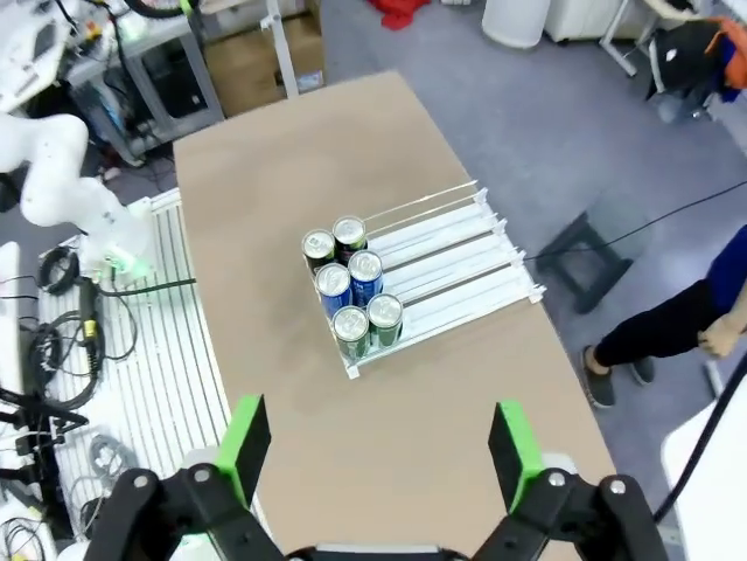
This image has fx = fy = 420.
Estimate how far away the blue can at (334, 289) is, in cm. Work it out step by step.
Real span ≈ 4.5 cm
Opposite edges: (321, 294), (350, 283)
Span in pixels = √((350 - 321)² + (294 - 283)²) = 31 px
Depth = focal length · real span / span in pixels = 420 · 4.5 / 31 = 61.0 cm
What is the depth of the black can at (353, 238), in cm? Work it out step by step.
Real span ≈ 4.8 cm
Opposite edges: (335, 242), (365, 237)
Span in pixels = √((365 - 335)² + (242 - 237)²) = 30 px
Depth = focal length · real span / span in pixels = 420 · 4.8 / 30 = 67.2 cm
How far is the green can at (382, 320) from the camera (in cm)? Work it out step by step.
Real span ≈ 4.7 cm
Opposite edges: (369, 320), (402, 320)
Span in pixels = 402 - 369 = 33 px
Depth = focal length · real span / span in pixels = 420 · 4.7 / 33 = 59.8 cm
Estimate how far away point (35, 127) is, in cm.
58.7
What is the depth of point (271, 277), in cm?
78.0
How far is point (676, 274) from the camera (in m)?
1.727
